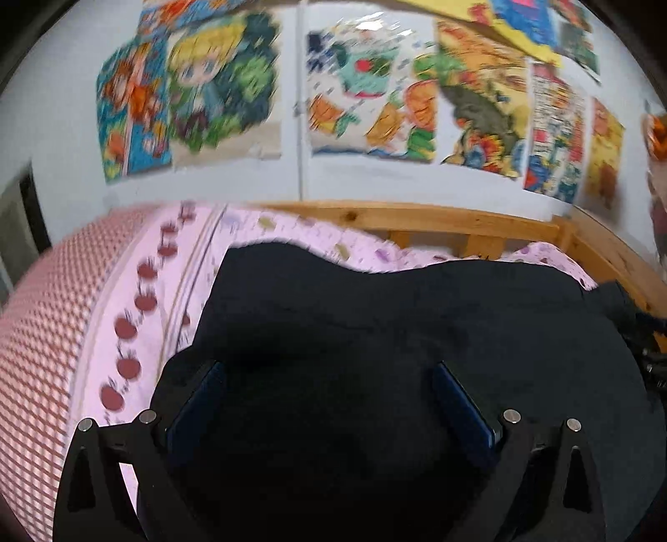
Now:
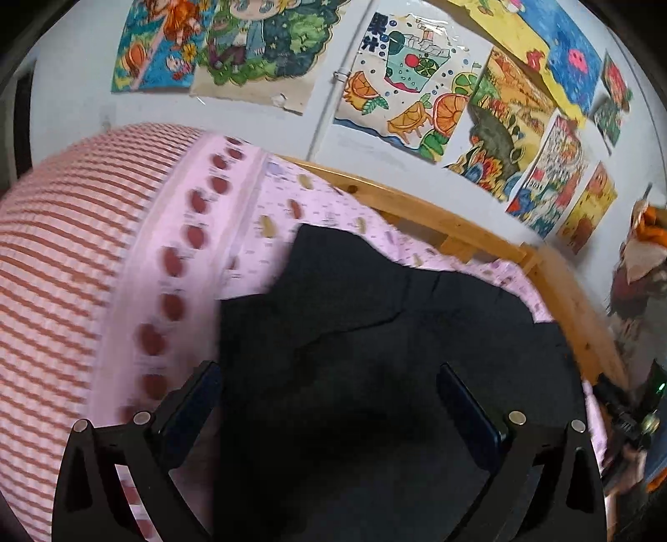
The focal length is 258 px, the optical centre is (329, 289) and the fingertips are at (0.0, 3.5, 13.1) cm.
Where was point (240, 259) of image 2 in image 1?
[190, 314]
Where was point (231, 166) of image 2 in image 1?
[182, 231]
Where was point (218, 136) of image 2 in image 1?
[174, 206]
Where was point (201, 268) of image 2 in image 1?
[154, 328]
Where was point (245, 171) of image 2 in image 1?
[197, 232]
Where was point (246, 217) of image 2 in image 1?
[201, 274]
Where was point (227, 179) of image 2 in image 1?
[177, 244]
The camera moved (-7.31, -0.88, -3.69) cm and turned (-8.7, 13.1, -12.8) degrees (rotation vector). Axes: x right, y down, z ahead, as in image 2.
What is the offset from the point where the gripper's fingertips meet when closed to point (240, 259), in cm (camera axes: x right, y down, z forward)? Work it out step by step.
In image 1: (190, 314)
Lens distortion: too large to triangulate
Depth by eye ~ 17.9 cm
Right of the camera ~ -6.5 cm
Down from the camera ~ -2.2 cm
From the fingertips = (right, down, depth) - fingertips = (-6.5, -2.2, 17.9) - (0.0, 3.5, 13.1) = (-6.5, -5.7, 4.8) cm
Between the fingers? no
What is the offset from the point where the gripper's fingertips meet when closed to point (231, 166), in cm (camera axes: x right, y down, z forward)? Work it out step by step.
In image 1: (182, 231)
Lens distortion: too large to triangulate
Depth by eye ~ 19.4 cm
Right of the camera ~ -8.5 cm
Down from the camera ~ -10.7 cm
From the fingertips = (right, down, depth) - fingertips = (-8.5, -10.7, 19.4) - (0.0, 3.5, 13.1) = (-8.5, -14.2, 6.3) cm
Between the fingers? no
